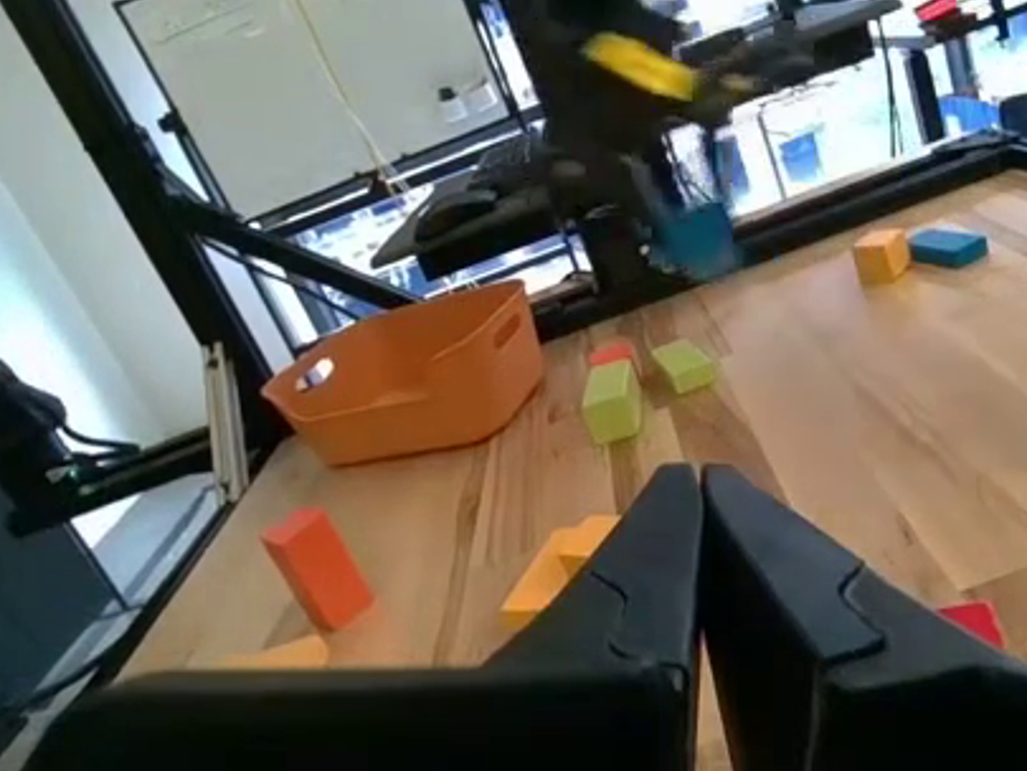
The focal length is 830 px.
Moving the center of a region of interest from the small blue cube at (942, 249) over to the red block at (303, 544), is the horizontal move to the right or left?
Left
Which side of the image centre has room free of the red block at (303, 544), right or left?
Right
